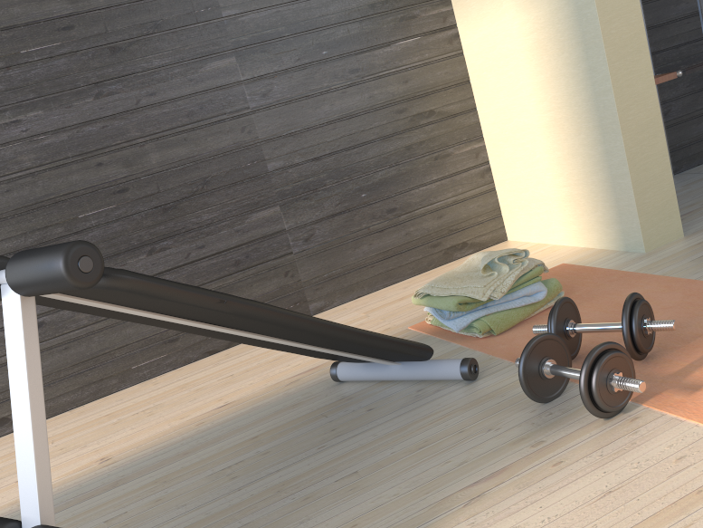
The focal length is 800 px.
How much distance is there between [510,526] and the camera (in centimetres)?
152

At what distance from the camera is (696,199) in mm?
3563

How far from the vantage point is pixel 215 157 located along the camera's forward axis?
10.5 ft

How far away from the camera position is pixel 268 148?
129 inches

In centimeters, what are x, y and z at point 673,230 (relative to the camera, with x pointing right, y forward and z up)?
(122, 304, 13)

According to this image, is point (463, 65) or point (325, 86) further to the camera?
point (463, 65)

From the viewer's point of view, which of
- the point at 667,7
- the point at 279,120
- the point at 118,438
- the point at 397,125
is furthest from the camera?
the point at 667,7

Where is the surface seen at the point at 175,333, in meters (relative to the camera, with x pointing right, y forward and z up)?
(-0.70, 3.19, -0.28)

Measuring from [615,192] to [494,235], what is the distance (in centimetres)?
81

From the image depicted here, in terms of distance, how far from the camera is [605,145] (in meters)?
2.99

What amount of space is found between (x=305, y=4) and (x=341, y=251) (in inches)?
40.7

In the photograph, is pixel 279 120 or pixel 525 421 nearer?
pixel 525 421

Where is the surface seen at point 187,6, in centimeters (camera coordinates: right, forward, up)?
(-63, 311, 99)

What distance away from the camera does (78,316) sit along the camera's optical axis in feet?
9.96

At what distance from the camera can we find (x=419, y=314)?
3.02 meters

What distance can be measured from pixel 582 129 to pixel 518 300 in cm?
87

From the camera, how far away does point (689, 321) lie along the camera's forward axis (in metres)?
2.24

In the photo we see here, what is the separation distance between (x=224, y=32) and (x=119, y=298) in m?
1.93

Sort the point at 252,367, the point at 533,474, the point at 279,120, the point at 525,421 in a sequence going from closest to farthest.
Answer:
the point at 533,474, the point at 525,421, the point at 252,367, the point at 279,120

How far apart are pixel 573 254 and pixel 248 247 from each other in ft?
4.32

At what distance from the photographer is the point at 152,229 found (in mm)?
3122

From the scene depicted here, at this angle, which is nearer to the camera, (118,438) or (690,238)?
(118,438)

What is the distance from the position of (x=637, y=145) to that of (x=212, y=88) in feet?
5.36
